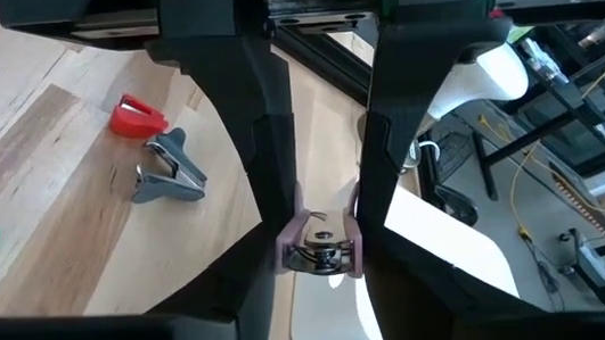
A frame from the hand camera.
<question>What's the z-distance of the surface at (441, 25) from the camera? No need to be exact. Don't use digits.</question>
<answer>eighty-six millimetres</answer>
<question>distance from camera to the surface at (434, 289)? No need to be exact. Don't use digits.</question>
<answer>sixty-six millimetres</answer>
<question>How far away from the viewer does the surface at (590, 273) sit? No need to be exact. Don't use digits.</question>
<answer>two thousand eight hundred seventy-four millimetres</answer>
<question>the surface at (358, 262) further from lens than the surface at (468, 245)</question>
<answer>no</answer>
